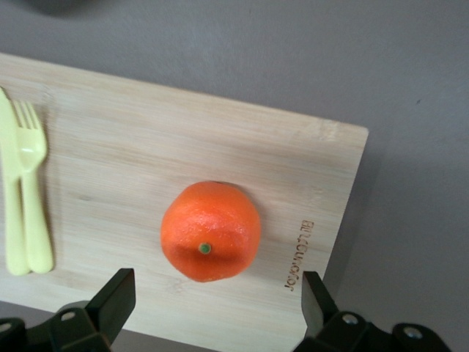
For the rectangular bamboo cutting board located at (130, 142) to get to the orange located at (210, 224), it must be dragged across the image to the right.
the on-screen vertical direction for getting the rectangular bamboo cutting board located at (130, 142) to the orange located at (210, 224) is down
